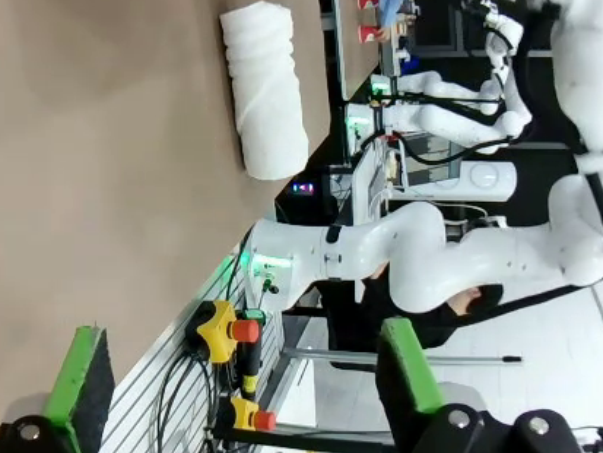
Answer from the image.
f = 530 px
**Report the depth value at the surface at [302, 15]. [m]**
The depth is 0.931 m.

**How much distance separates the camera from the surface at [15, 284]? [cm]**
29.0 cm from the camera.

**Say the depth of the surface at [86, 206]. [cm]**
The camera is 35.9 cm from the surface at [86, 206].

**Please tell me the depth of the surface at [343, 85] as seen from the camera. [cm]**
The depth is 201.5 cm.

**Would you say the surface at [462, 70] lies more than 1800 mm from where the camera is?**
yes

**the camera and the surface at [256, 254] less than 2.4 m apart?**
yes

